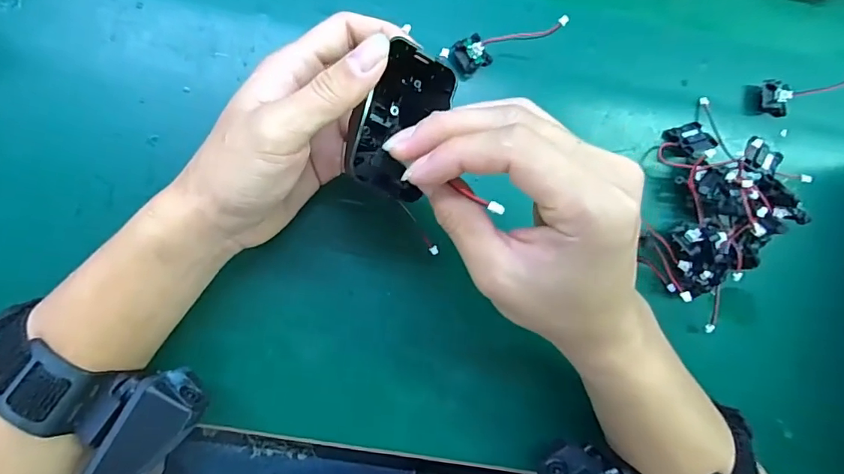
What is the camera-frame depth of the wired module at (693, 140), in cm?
31.3
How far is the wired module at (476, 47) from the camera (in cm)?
30.2
